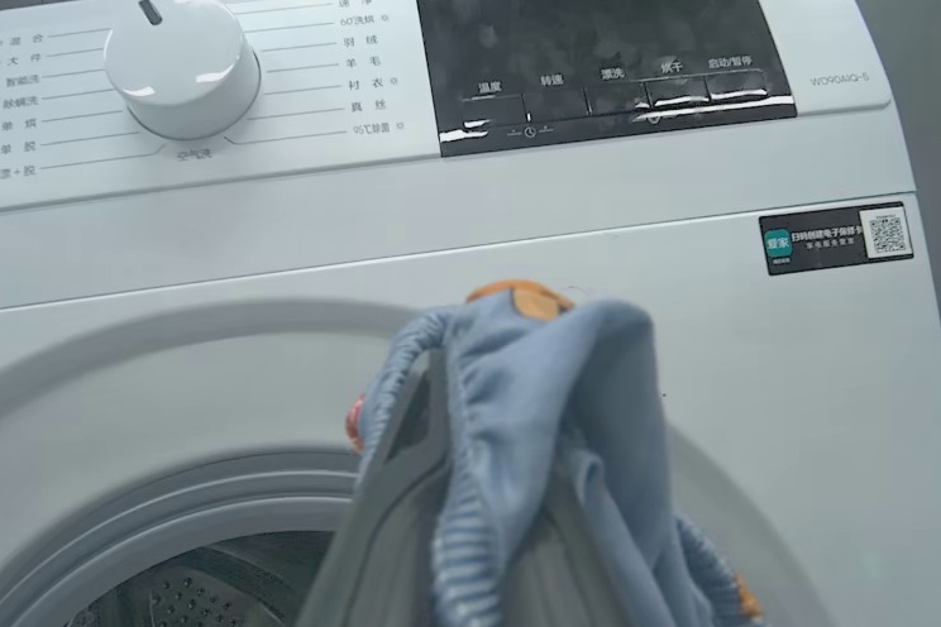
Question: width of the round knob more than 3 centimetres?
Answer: yes

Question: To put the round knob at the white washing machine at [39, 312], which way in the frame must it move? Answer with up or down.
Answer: down

